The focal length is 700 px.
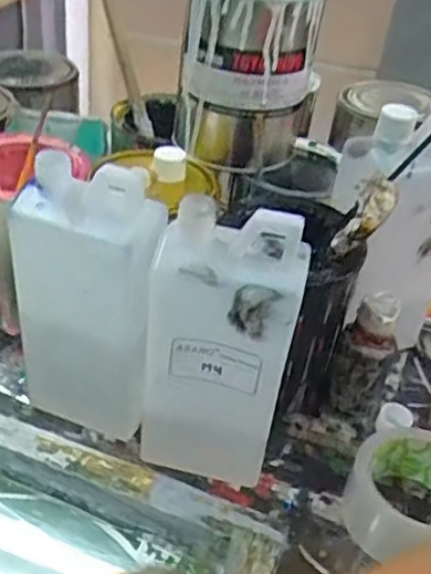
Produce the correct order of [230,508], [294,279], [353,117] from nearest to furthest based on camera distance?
[294,279] < [230,508] < [353,117]

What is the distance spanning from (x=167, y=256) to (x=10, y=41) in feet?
5.852

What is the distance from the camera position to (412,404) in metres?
0.632

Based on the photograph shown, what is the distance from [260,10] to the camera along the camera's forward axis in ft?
1.704

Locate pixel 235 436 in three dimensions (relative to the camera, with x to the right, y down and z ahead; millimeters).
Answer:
(15, 108, 502)

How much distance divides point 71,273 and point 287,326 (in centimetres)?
15.1

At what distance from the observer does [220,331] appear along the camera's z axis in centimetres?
44.3

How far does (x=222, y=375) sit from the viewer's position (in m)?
0.469

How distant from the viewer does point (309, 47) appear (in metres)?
0.564

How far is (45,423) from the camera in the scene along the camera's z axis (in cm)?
56.4

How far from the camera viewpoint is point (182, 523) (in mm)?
464

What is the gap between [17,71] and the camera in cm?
77.1

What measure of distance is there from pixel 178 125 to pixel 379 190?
7.83 inches

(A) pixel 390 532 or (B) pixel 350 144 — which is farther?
(B) pixel 350 144

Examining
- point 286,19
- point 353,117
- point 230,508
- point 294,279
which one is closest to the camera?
point 294,279

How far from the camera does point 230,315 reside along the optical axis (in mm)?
433

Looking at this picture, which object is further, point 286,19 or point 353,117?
point 353,117

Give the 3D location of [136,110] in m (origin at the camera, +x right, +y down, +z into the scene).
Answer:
(-0.078, -0.173, 0.696)

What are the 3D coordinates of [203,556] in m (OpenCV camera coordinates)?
(-0.008, 0.185, 0.469)

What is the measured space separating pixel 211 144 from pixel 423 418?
0.980ft

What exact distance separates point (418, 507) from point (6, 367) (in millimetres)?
360

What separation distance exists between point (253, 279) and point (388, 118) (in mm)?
181

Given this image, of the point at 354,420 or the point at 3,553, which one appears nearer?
the point at 3,553
